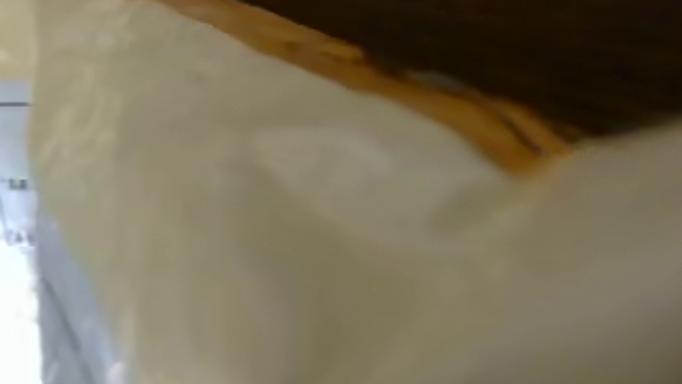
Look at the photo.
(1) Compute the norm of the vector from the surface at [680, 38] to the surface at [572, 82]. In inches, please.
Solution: A straight line from the surface at [680, 38] to the surface at [572, 82] would be 0.5 in long.
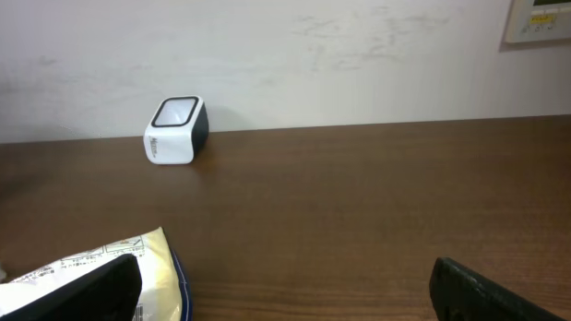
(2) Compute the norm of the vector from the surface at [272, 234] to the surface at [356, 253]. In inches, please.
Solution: A straight line from the surface at [272, 234] to the surface at [356, 253] would be 3.9 in long.
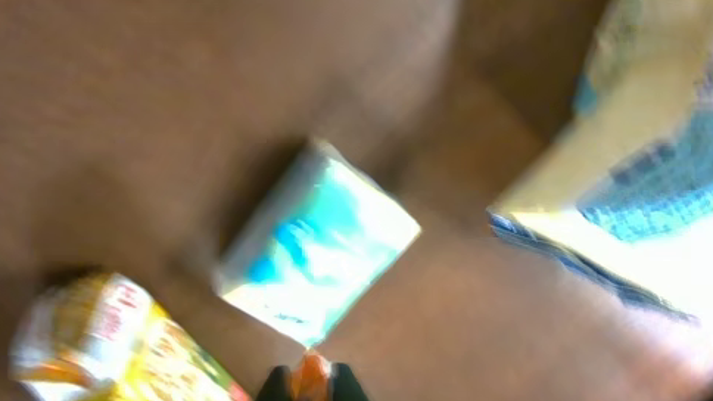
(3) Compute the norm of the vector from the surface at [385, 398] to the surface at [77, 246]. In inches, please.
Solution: A straight line from the surface at [385, 398] to the surface at [77, 246] would be 7.2 in long.
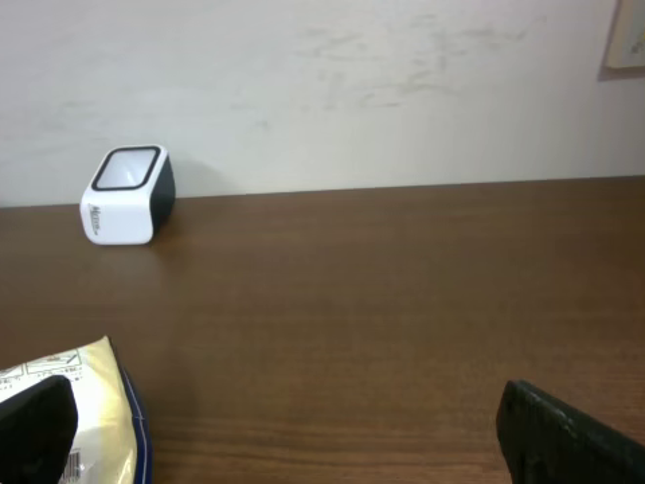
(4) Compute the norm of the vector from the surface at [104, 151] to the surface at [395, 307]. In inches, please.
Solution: A straight line from the surface at [104, 151] to the surface at [395, 307] would be 18.7 in long.
